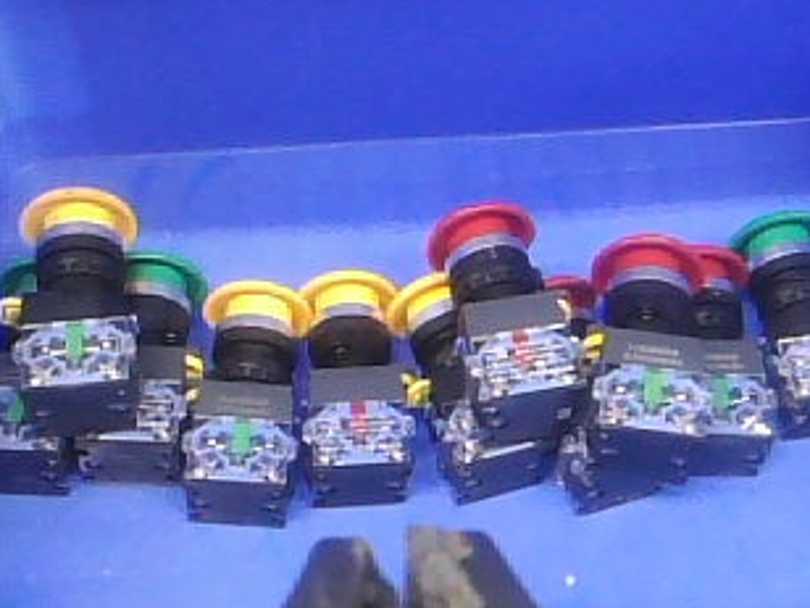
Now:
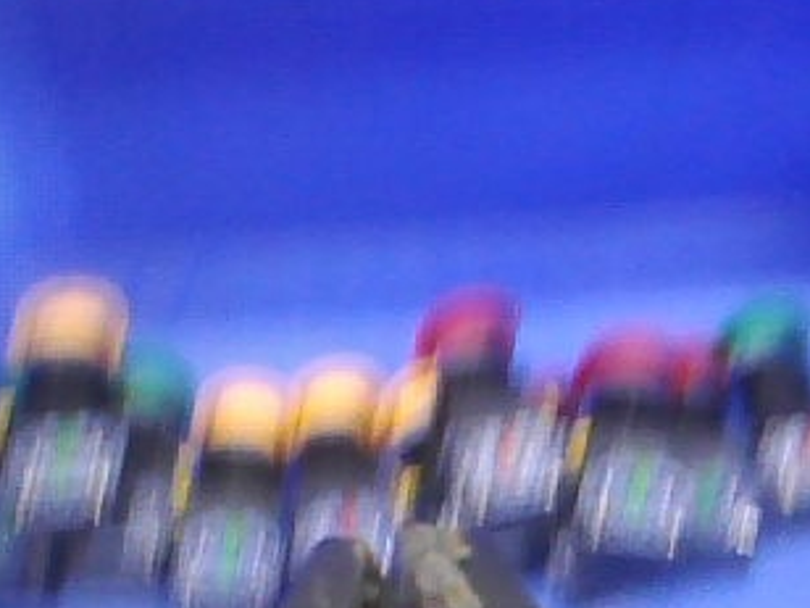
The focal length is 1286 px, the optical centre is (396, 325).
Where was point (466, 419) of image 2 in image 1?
[479, 322]
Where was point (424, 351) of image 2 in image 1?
[435, 262]
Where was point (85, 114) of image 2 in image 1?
[94, 5]
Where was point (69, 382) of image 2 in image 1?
[78, 282]
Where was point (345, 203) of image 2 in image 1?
[359, 104]
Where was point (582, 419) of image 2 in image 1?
[596, 325]
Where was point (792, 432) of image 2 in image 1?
[808, 342]
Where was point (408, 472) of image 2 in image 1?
[420, 375]
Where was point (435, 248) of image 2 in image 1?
[449, 151]
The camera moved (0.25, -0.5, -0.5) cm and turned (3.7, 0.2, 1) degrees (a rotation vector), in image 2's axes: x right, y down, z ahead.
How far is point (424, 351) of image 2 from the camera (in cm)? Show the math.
Match in image 1: (435, 262)
Lens distortion: small
Without the rotation = (435, 262) rotated by (-3.7, -0.2, -1) degrees = (430, 344)
Disparity in y = 344 - 351 = -7 px, too small to triangulate
Depth by eye ≈ 44.9 cm
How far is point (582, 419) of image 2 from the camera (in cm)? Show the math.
Match in image 1: (596, 325)
Lens distortion: small
Without the rotation = (596, 325) rotated by (-3.7, -0.2, -1) degrees = (592, 405)
Disparity in y = 405 - 419 = -14 px
Pixels from centre = 405 - 325 = 80 px
Depth = (focal length · move down - pixels from centre · move ahead) / disparity = (1286 · (-0.5) - 80 · (-0.5)) / (-14) = (-643 - (-40)) / (-14) = -603 / (-14) = 43.1 cm
